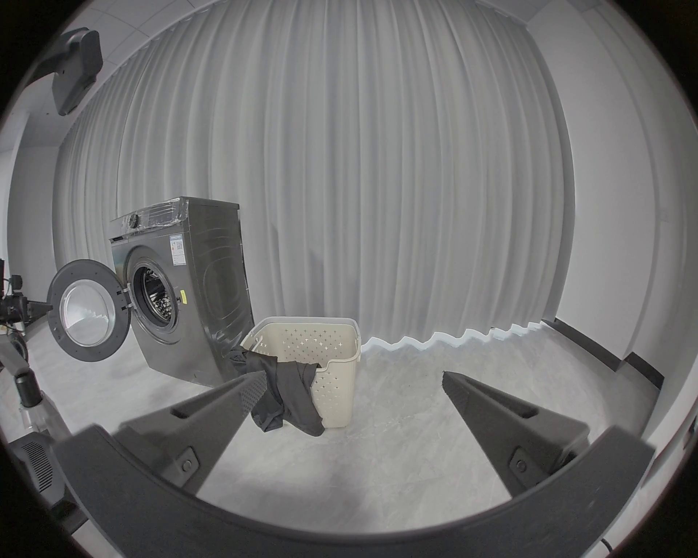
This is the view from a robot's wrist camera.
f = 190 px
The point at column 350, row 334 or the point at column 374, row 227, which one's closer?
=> The point at column 350, row 334.
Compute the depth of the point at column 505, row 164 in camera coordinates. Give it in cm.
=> About 77.8 cm.
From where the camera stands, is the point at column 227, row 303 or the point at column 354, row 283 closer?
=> The point at column 227, row 303.
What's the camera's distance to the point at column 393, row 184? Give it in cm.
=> About 85.4 cm.
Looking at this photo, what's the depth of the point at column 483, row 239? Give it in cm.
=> About 92.1 cm.
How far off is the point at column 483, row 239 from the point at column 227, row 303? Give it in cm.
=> About 137.9 cm.
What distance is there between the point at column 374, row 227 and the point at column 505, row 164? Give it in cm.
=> About 87.3 cm.
